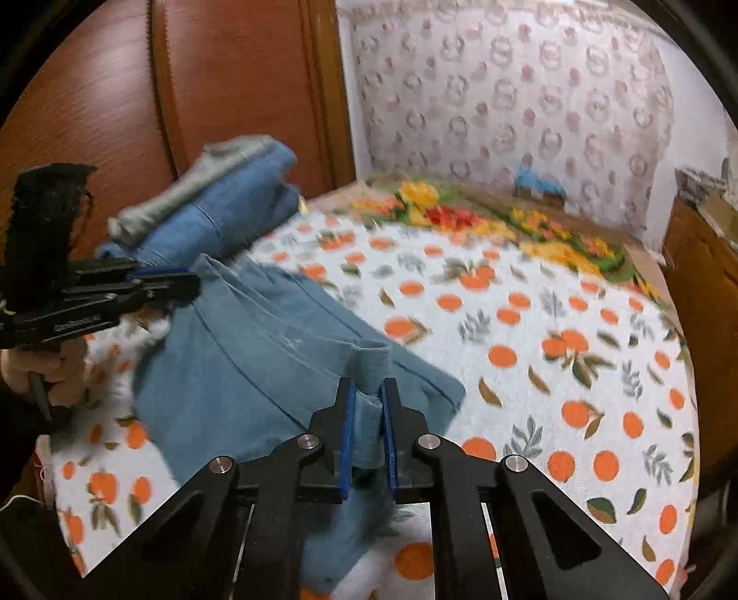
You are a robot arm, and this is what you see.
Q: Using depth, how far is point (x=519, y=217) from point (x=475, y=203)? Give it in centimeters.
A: 19.7 centimetres
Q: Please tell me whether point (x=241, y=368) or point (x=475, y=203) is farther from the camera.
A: point (x=475, y=203)
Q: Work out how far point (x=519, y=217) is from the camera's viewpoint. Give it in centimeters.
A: 100.0 centimetres
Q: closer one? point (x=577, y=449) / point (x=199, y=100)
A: point (x=577, y=449)
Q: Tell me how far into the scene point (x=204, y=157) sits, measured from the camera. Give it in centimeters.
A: 32.8 centimetres
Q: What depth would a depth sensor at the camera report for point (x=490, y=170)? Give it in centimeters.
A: 161.8 centimetres
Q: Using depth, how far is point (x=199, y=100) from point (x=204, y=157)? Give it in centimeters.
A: 60.2 centimetres
